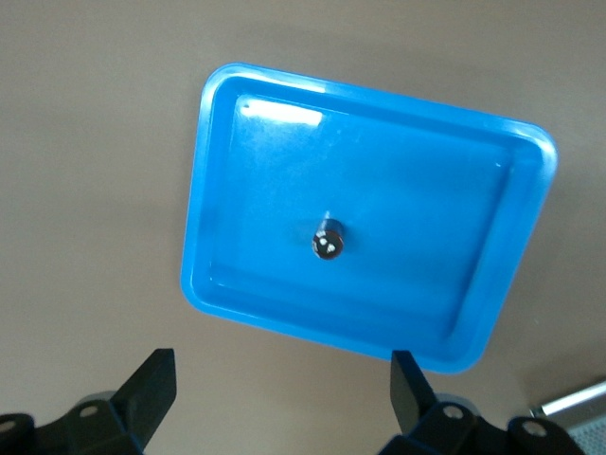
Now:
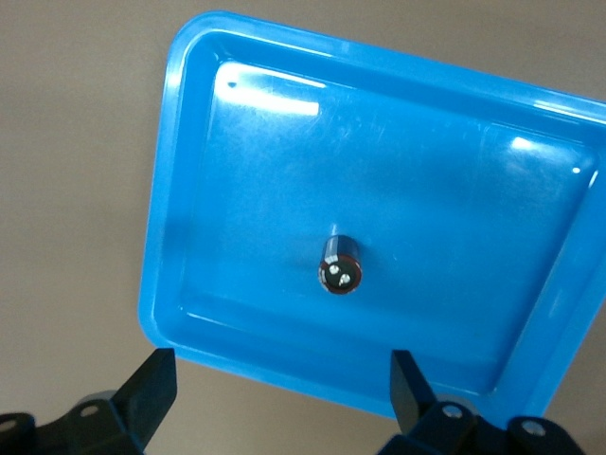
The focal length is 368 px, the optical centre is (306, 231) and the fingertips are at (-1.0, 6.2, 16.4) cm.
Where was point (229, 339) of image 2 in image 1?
[247, 300]
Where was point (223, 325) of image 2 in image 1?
[242, 290]
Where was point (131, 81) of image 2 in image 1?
[172, 110]
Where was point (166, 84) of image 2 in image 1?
[200, 113]
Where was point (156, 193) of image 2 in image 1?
[193, 192]
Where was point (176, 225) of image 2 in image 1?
[207, 214]
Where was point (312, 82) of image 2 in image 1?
[306, 108]
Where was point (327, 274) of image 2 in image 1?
[318, 245]
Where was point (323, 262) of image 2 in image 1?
[315, 236]
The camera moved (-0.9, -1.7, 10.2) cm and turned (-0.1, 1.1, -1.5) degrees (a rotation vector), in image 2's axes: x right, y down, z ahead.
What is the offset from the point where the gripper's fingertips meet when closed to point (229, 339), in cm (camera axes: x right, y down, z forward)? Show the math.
Same point in image 1: (247, 300)
Lens distortion: small
With the camera's turn undone = (247, 300) rotated by (0.1, -1.1, 1.5) degrees = (238, 298)
Disparity in y = 298 - 339 = -41 px
Pixels from centre = 298 - 231 = 67 px
Depth = (focal length · move down - pixels from centre · move ahead) / disparity = (368 · (-1.7) - 67 · 10.2) / (-41) = (-625.6 - 683.4) / (-41) = -1309 / (-41) = 31.9 cm
Right of the camera = (x - centre x) · depth / focal length = (229 - 306) · 31.9 / 368 = -6.7 cm
Down from the camera = (y - centre y) · depth / focal length = (339 - 231) · 31.9 / 368 = 9.4 cm
From the fingertips = (right, down, depth) - fingertips = (-6.7, 9.4, 31.9) - (-1.0, 6.2, 16.4) = (-5.7, 3.2, 15.5) cm
Between the fingers? no
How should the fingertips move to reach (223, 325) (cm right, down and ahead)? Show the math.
Same point in image 1: (242, 290)
Lens distortion: small
With the camera's turn undone = (242, 290) rotated by (0.1, -1.1, 1.5) degrees = (233, 288)
Disparity in y = 288 - 325 = -37 px
Pixels from centre = 288 - 231 = 57 px
Depth = (focal length · move down - pixels from centre · move ahead) / disparity = (368 · (-1.7) - 57 · 10.2) / (-37) = (-625.6 - 581.4) / (-37) = -1207 / (-37) = 32.6 cm
Right of the camera = (x - centre x) · depth / focal length = (223 - 306) · 32.6 / 368 = -7.4 cm
Down from the camera = (y - centre y) · depth / focal length = (325 - 231) · 32.6 / 368 = 8.3 cm
From the fingertips = (right, down, depth) - fingertips = (-7.4, 8.3, 32.6) - (-1.0, 6.2, 16.4) = (-6.4, 2.1, 16.2) cm
Between the fingers? no
